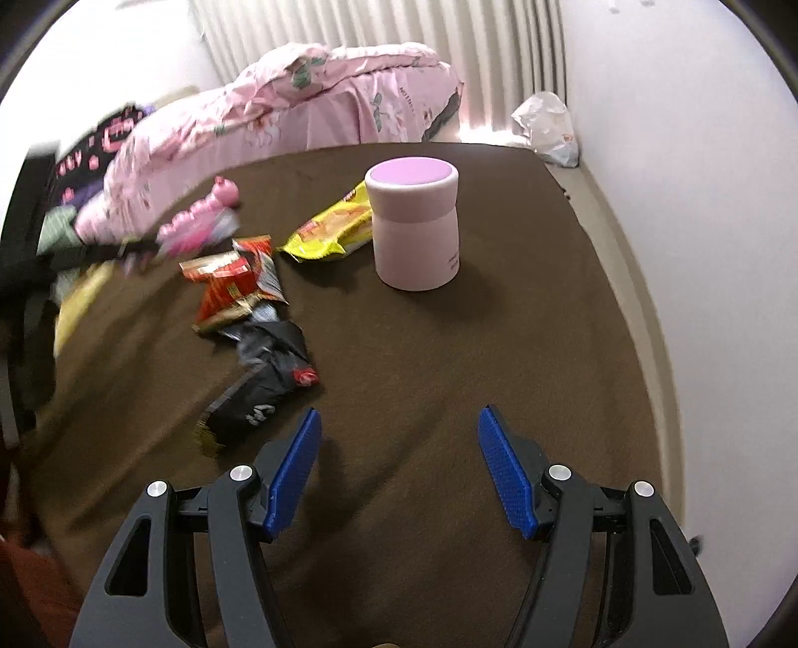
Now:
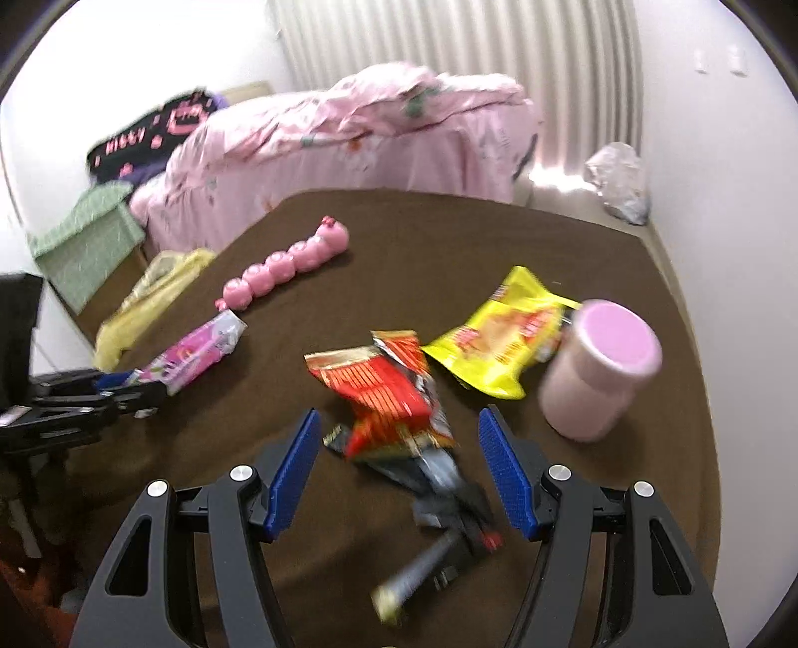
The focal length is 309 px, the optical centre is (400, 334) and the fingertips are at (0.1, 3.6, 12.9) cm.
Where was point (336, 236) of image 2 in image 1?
[226, 191]
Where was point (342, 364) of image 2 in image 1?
[208, 267]
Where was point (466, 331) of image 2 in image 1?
[309, 223]
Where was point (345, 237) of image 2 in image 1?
[234, 191]
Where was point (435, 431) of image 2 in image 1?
[261, 290]
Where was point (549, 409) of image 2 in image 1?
[381, 270]
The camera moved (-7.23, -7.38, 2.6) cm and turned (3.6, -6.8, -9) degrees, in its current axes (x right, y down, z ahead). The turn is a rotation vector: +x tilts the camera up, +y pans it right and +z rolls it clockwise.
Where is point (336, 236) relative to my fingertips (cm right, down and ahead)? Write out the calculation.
In image 1: (226, 191)
Lens distortion: too large to triangulate
Estimated depth ≈ 28.4 cm
Right of the camera ≈ -6.2 cm
Down from the camera ≈ -9.5 cm
From the fingertips = (right, down, depth) − fingertips = (-6.2, -9.5, 28.4) − (0.1, 3.6, 12.9) = (-6.3, -13.1, 15.5) cm
Between the fingers? no
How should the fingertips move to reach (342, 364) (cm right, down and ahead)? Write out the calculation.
In image 1: (208, 267)
Lens distortion: too large to triangulate
Estimated depth ≈ 17.3 cm
Right of the camera = (x − centre x) × depth ÷ focal length = (342 − 400) × 17.3 ÷ 309 = -3.2 cm
Down from the camera = (y − centre y) × depth ÷ focal length = (364 − 334) × 17.3 ÷ 309 = 1.7 cm
From the fingertips = (right, down, depth) − fingertips = (-3.2, 1.7, 17.3) − (0.1, 3.6, 12.9) = (-3.3, -1.9, 4.4) cm
Between the fingers? no
